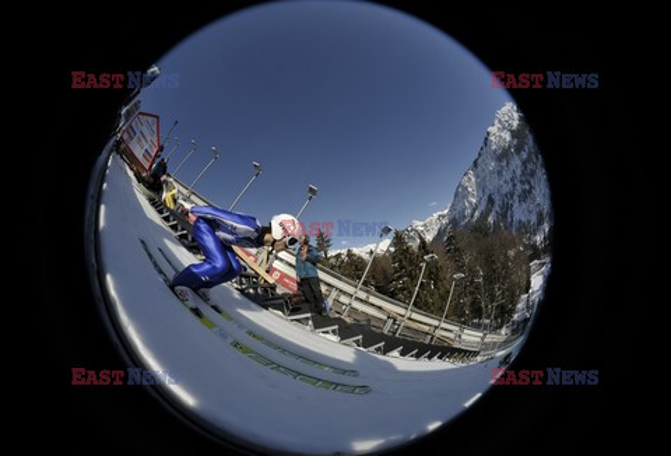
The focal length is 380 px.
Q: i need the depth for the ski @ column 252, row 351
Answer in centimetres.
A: 314.3 centimetres
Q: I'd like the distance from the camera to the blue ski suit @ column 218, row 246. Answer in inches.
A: 124.1 inches
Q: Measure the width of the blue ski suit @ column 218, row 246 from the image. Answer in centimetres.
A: 51.0 centimetres
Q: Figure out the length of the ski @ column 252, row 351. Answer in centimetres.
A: 223.7 centimetres
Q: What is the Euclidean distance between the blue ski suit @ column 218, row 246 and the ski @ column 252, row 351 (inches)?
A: 36.1 inches
